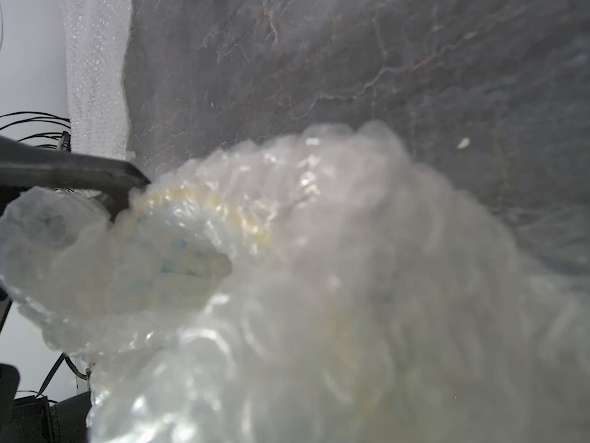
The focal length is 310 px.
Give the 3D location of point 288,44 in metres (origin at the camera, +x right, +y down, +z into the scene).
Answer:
(-0.003, -0.069, 0.132)

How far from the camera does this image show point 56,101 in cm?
55.5

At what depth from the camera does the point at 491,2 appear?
0.08 metres

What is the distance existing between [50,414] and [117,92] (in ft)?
1.31

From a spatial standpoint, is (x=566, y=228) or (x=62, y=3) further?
(x=62, y=3)

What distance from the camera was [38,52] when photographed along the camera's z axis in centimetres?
52.1

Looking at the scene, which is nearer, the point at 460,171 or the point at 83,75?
the point at 460,171

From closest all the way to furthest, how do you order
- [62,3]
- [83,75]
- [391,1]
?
[391,1], [83,75], [62,3]

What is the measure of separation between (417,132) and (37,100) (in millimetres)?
692

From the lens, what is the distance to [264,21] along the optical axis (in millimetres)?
142

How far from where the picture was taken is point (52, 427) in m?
0.39

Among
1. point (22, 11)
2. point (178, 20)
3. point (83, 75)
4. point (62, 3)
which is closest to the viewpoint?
point (178, 20)

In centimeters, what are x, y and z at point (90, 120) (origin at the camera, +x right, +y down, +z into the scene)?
(-25.9, -11.8, 37.8)

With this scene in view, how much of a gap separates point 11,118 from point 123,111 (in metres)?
0.42

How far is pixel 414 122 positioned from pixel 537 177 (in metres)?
0.03

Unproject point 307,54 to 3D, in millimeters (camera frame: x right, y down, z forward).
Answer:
(4, -61, 125)

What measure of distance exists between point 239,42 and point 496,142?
12.5 cm

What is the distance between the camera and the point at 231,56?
6.38 inches

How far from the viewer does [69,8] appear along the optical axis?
0.41 meters

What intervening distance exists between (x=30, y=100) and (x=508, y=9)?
70.9cm

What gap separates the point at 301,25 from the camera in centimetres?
12.7

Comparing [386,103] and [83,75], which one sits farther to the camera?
[83,75]

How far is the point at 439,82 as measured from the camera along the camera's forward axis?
9.2 cm
